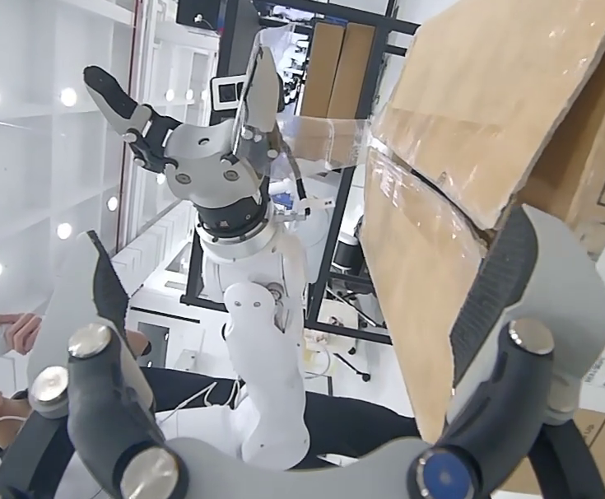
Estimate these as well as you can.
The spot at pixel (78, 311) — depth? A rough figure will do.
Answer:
0.09 m
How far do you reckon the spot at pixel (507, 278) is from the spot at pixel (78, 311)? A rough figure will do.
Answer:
0.10 m
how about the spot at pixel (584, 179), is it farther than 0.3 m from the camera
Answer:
No
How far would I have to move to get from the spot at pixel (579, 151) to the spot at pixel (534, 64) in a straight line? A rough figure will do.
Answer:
0.04 m
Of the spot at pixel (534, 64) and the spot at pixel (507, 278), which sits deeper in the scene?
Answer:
The spot at pixel (534, 64)
